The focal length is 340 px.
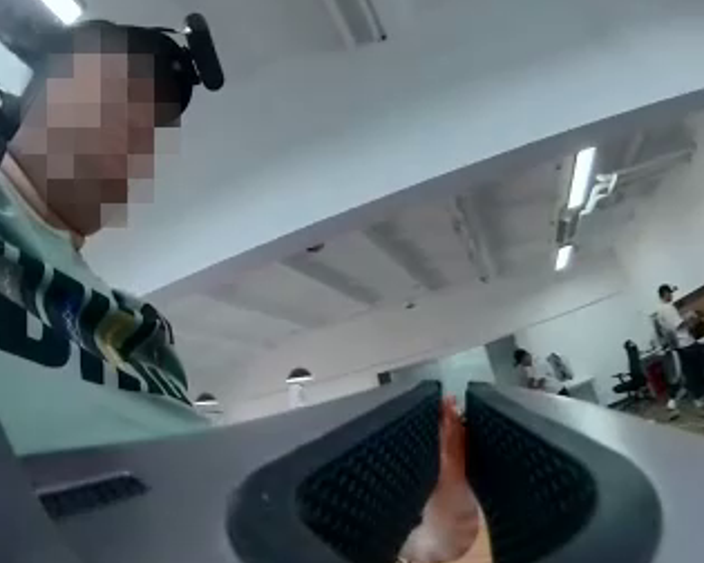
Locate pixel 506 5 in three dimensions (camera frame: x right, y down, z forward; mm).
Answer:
(899, -1812, 1587)

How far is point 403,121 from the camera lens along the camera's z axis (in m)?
1.672

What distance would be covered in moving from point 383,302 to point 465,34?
18.564 feet

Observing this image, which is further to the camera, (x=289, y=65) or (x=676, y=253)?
(x=676, y=253)

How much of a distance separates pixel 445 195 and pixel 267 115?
1455mm

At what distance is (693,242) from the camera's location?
2.885 meters

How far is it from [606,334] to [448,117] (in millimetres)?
5592

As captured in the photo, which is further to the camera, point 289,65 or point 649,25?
point 289,65

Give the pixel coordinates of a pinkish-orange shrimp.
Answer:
(452, 503)

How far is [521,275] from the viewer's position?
584.3 centimetres

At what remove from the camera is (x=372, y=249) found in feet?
17.458

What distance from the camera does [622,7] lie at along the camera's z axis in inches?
47.19

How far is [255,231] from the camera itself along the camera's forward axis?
6.203 ft

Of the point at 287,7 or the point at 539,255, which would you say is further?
the point at 539,255

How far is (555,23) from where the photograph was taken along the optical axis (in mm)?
1399

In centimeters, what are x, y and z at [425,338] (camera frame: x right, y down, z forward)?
(136.6, 111.5, 638.7)

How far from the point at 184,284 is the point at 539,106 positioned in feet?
7.519

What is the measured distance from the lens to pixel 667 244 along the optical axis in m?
3.561
